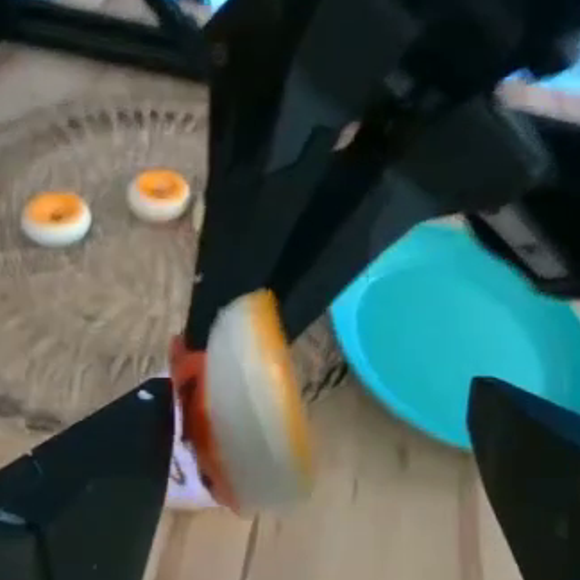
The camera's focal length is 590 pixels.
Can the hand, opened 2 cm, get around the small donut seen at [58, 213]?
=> no
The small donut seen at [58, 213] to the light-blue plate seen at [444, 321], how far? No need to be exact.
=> The vector from the small donut seen at [58, 213] to the light-blue plate seen at [444, 321] has a length of 30 cm.
